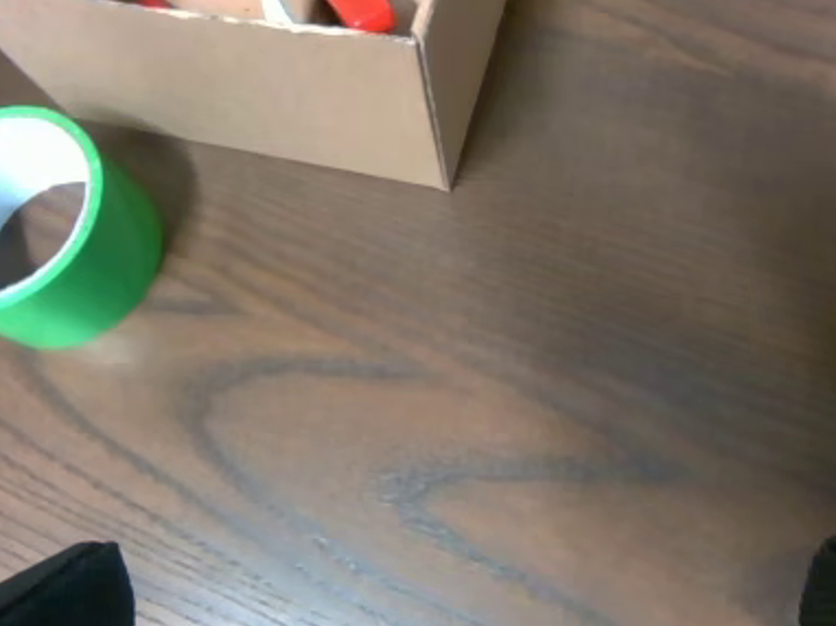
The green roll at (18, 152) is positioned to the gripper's left.
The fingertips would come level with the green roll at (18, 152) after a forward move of 23.4 centimetres.
